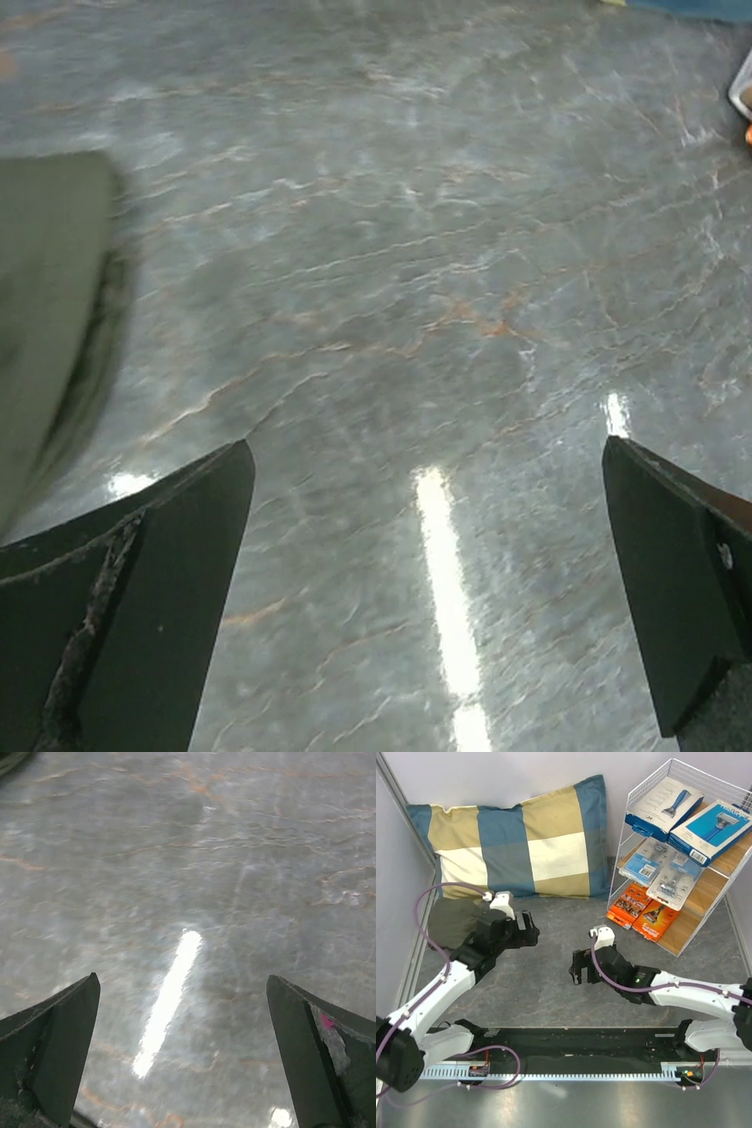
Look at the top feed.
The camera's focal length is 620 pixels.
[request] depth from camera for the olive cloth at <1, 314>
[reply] Approximately 23.4 centimeters
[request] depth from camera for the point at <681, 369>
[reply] Approximately 33.5 centimeters
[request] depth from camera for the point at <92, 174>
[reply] Approximately 25.3 centimeters
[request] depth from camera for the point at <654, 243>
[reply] Approximately 34.0 centimeters
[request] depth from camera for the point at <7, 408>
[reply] Approximately 24.2 centimeters
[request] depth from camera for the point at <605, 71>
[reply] Approximately 34.6 centimeters
